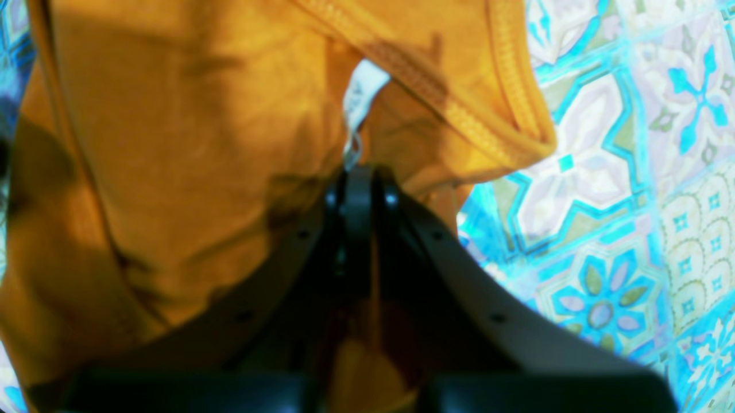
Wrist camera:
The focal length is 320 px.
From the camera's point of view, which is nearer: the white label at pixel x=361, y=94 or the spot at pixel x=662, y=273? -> The white label at pixel x=361, y=94.
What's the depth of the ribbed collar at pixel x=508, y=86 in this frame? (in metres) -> 0.127 metres.
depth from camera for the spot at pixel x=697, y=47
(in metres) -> 0.159 metres.
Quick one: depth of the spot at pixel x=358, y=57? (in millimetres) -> 119 millimetres.
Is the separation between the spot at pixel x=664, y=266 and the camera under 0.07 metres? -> No.
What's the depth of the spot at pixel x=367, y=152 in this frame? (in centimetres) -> 12.6 centimetres.
